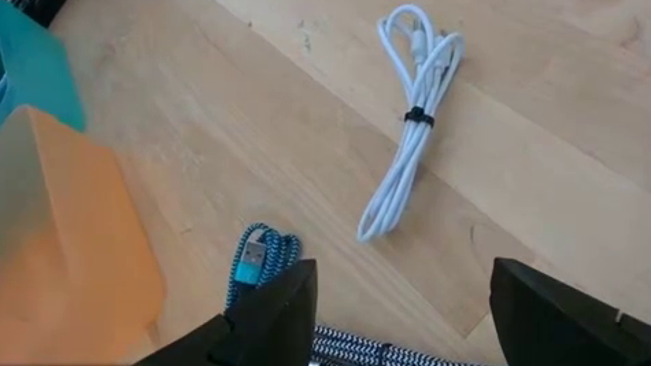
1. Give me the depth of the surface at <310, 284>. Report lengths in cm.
9.5 cm
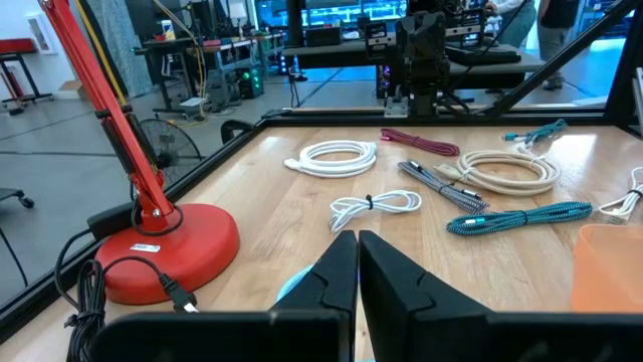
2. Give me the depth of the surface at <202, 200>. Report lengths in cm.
48.4 cm
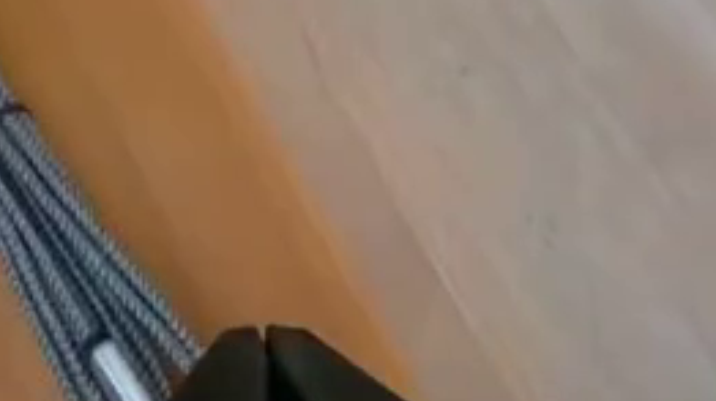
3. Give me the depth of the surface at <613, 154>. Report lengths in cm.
18.8 cm
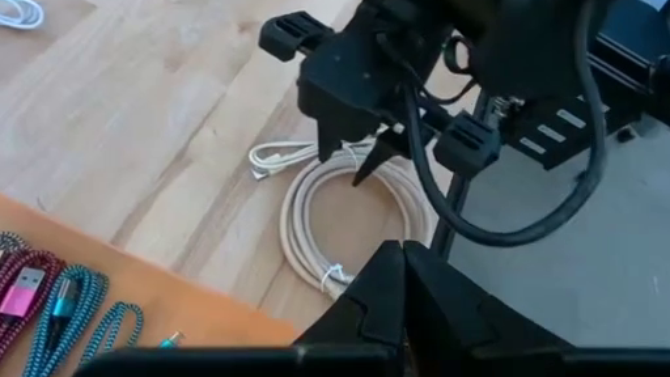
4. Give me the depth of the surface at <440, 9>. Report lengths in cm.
23.0 cm
